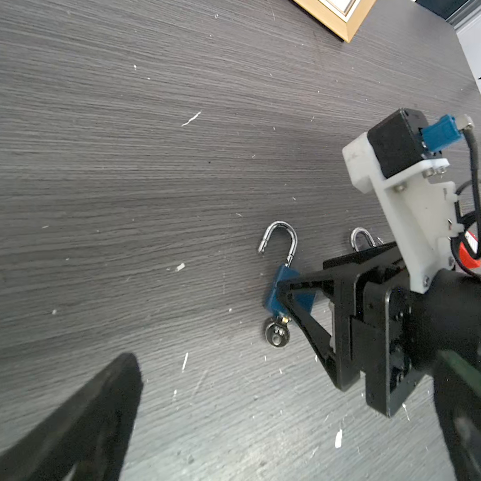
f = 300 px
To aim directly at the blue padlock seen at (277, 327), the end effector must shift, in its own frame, down.
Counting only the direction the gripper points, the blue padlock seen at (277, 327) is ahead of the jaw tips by 107 mm.
